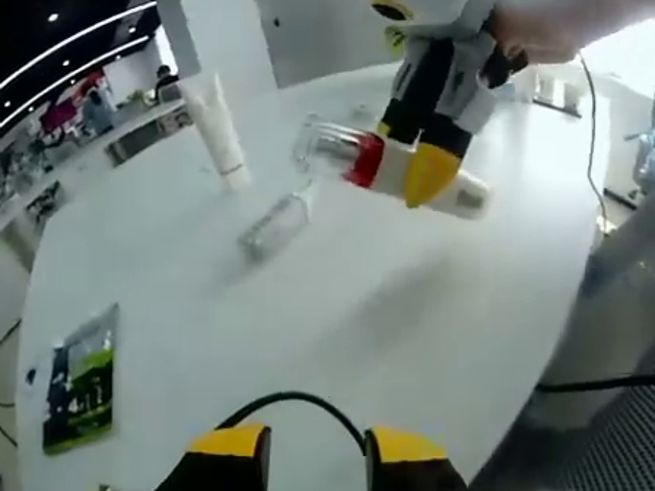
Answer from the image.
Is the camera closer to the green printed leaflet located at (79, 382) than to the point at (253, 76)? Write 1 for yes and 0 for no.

1

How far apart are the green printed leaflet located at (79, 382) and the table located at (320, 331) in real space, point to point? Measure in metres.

0.251 metres

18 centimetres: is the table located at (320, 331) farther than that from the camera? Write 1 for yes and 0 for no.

1

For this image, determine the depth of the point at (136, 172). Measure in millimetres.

701 millimetres

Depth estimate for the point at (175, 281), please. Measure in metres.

0.302 metres

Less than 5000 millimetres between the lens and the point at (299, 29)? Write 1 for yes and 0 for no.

1

